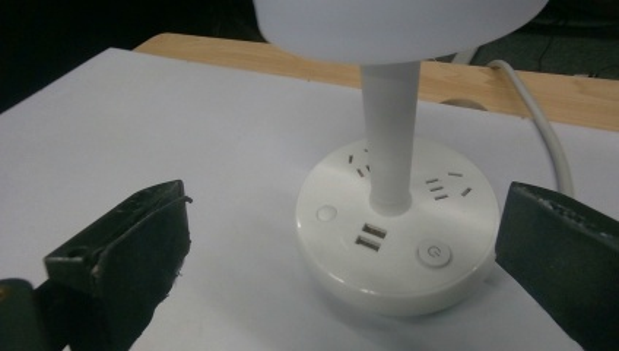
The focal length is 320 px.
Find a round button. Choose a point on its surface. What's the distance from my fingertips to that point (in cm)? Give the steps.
Where the fingertips would meet: at (334, 193), depth ~ 11.2 cm
Round button: at (432, 250), depth ~ 16.0 cm
Ahead = object depth - fingertip depth = 16.0 - 11.2 = 4.8 cm
Right of the fingertips ~ 5.4 cm
Down from the fingertips ~ 3.2 cm
Straight-line distance = sqrt(ahead**2 + right**2 + down**2) = sqrt(4.8**2 + 5.4**2 + 3.2**2) = 7.9 cm
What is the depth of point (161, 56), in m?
0.504
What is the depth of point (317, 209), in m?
0.192
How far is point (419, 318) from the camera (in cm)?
16.8
